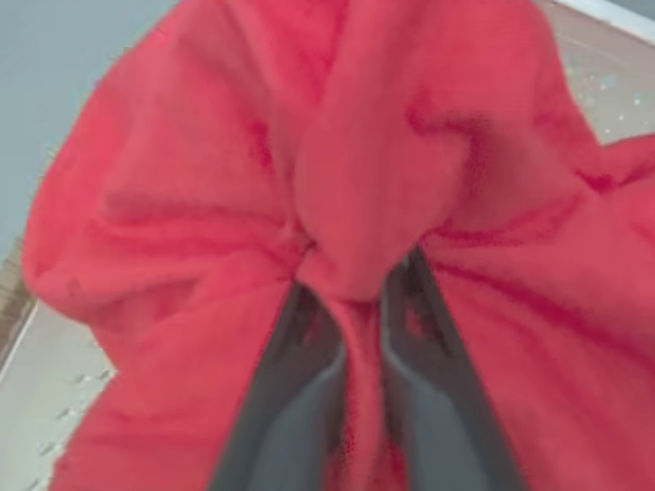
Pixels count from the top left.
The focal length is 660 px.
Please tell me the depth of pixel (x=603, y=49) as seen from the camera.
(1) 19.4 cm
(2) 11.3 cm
(1)
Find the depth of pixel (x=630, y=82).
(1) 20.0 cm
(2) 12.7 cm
(1)
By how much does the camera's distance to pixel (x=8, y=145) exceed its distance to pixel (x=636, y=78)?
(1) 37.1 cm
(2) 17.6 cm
(2)
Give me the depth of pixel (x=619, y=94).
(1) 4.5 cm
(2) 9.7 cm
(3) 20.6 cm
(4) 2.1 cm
(3)
